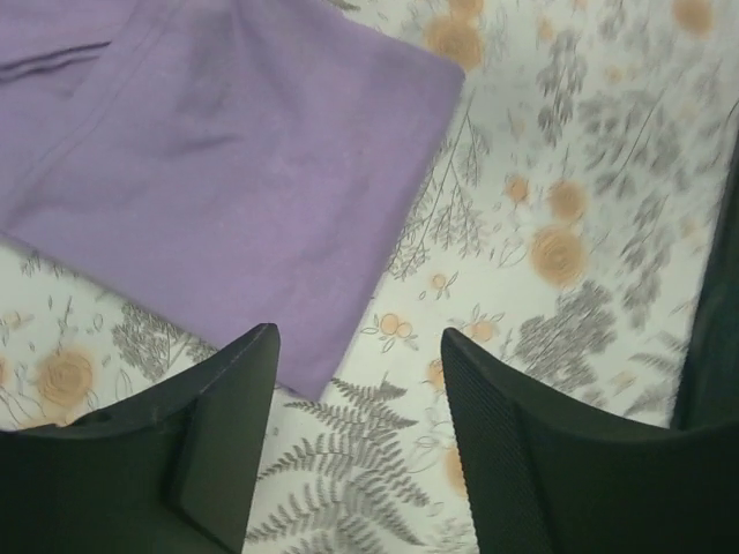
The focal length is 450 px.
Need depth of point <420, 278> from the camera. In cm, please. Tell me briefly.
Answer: The estimated depth of point <420, 278> from the camera is 28.7 centimetres.
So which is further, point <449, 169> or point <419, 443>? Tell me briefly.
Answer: Comparing point <419, 443> and point <449, 169>, the more distant object is point <449, 169>.
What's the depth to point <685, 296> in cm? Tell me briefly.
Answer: Point <685, 296> appears at a camera distance of 31.8 centimetres.
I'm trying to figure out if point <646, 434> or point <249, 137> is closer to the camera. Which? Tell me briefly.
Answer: Between point <646, 434> and point <249, 137>, the one more in the foreground is point <646, 434>.
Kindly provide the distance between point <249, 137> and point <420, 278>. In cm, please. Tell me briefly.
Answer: Point <249, 137> and point <420, 278> are 14.0 centimetres apart.
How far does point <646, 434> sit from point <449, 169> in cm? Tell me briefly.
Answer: Measured point to point, point <449, 169> and point <646, 434> are 26.1 centimetres apart.
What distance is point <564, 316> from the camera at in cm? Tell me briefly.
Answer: From where the picture was taken, point <564, 316> is about 29.8 centimetres away.
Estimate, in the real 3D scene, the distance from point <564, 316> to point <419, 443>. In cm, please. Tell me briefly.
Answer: A string stretched from point <564, 316> to point <419, 443> would measure 12.7 centimetres.
